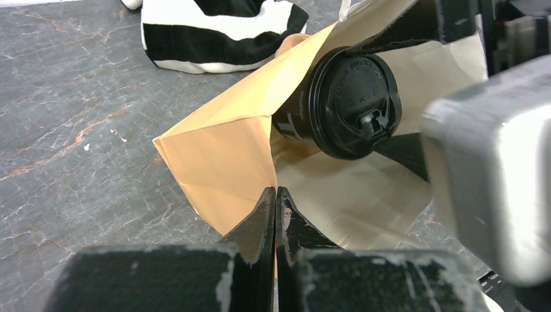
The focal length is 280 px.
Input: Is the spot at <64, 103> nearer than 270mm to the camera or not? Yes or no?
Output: no
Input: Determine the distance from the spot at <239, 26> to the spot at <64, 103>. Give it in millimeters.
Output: ~294mm
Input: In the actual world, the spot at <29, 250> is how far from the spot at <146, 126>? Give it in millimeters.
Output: ~201mm
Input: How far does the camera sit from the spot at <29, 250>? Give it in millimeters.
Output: ~320mm
